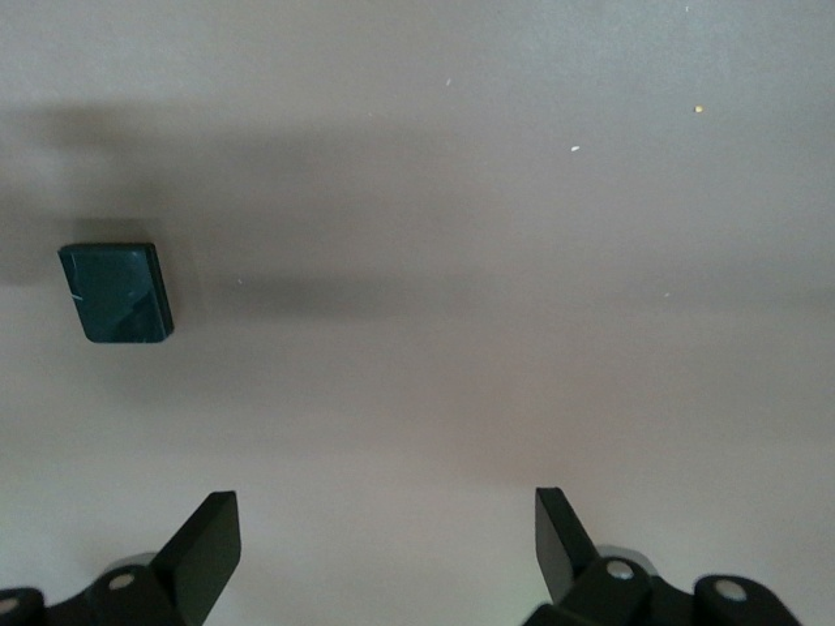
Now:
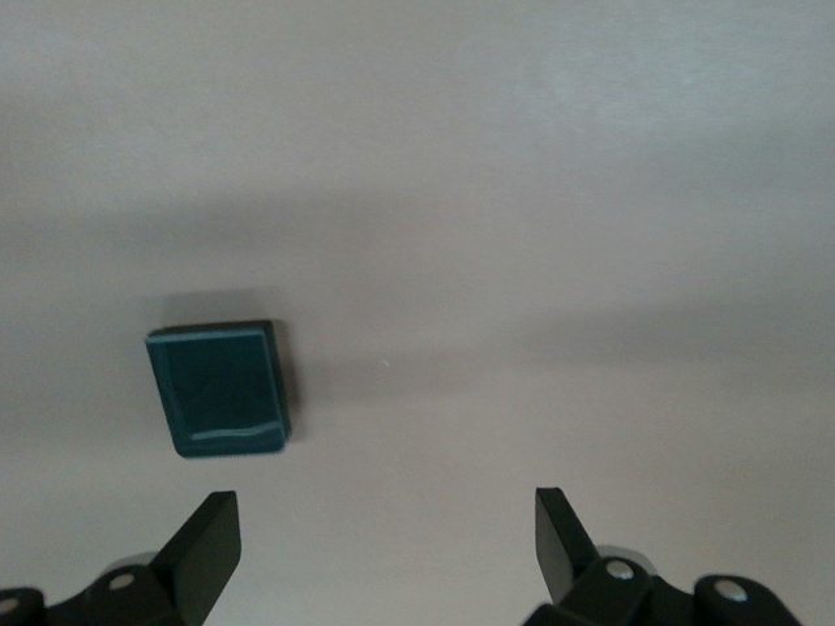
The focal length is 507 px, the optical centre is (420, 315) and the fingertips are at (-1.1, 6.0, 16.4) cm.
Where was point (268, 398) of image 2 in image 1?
[151, 302]
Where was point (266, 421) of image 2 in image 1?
[152, 322]
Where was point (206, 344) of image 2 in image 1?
[106, 258]
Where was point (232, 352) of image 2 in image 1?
[127, 267]
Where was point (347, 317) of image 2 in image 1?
[210, 244]
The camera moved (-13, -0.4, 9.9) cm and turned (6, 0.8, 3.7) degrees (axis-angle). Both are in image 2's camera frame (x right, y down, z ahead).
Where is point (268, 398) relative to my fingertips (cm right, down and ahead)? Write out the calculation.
Same point in image 1: (151, 302)
Lens distortion: small
With the camera's turn undone = (151, 302) rotated by (-6, -0.8, -3.7) degrees = (142, 373)
Parallax in x = 142 − 268 = -126 px
Pixels from centre = 142 − 420 = -278 px
Depth = (focal length × move right − pixels from centre × move ahead) ÷ parallax = (507 × (-13) − (-278) × 9.9) ÷ (-126) = (-6591 − (-2752.2)) ÷ (-126) = -3838.8 ÷ (-126) = 30.5 cm
Right of the camera = (x − centre x) × depth ÷ focal length = (268 − 420) × 30.5 ÷ 507 = -9.1 cm
Down from the camera = (y − centre y) × depth ÷ focal length = (398 − 315) × 30.5 ÷ 507 = 5.0 cm
From the fingertips = (right, down, depth) − fingertips = (-9.1, 5.0, 30.5) − (-1.1, 6.0, 16.4) = (-8.0, -1.0, 14.1) cm
Would the fingertips close on that exact spot? no
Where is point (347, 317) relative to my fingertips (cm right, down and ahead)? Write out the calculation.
Same point in image 1: (210, 244)
Lens distortion: small
With the camera's turn undone = (210, 244) rotated by (-6, -0.8, -3.7) degrees = (201, 311)
Parallax in x = 201 − 347 = -146 px
Pixels from centre = 201 − 420 = -219 px
Depth = (focal length × move right − pixels from centre × move ahead) ÷ parallax = (507 × (-13) − (-219) × 9.9) ÷ (-146) = (-6591 − (-2168.1)) ÷ (-146) = -4422.9 ÷ (-146) = 30.3 cm
Right of the camera = (x − centre x) × depth ÷ focal length = (347 − 420) × 30.3 ÷ 507 = -4.4 cm
Down from the camera = (y − centre y) × depth ÷ focal length = (317 − 315) × 30.3 ÷ 507 = 0.1 cm
From the fingertips = (right, down, depth) − fingertips = (-4.4, 0.1, 30.3) − (-1.1, 6.0, 16.4) = (-3.3, -5.9, 13.9) cm
Would the fingertips close on that exact spot? no
